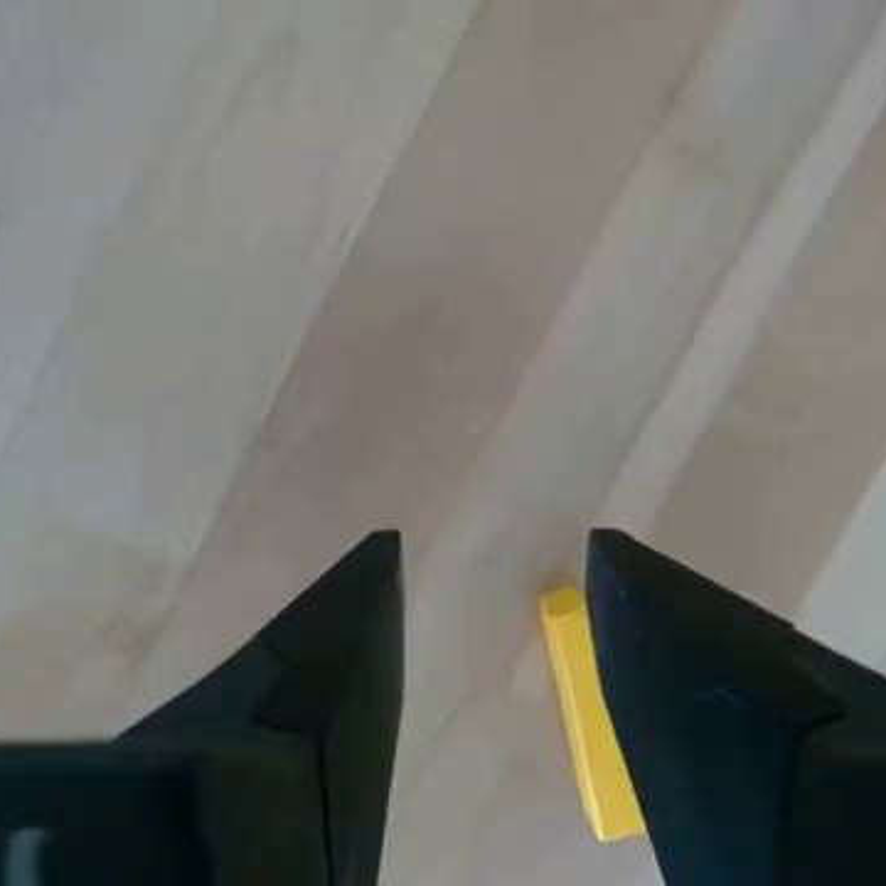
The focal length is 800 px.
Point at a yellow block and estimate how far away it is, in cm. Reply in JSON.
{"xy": [611, 810], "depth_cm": 18.5}
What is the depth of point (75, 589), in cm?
17.6
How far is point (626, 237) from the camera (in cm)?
18.2
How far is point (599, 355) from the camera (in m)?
0.18
